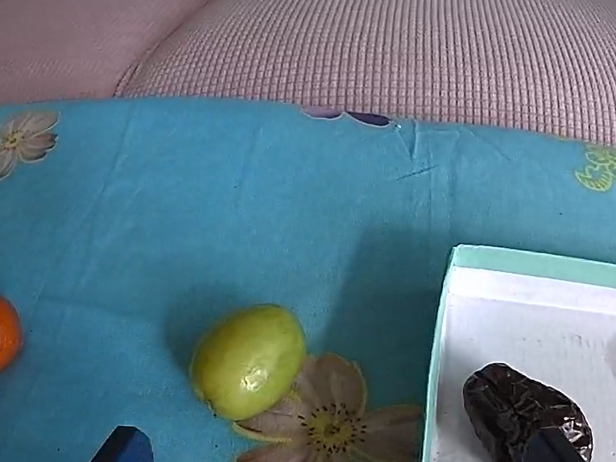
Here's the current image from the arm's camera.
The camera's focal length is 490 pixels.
the smooth green fruit at [249, 359] how wide
(1) 204 mm
(2) 48 mm
(3) 99 mm
(4) 23 mm
2
How far into the scene is the dark fruit at [508, 406], counting from the camera?
(1) 725 mm
(2) 168 mm
(3) 349 mm
(4) 1506 mm
2
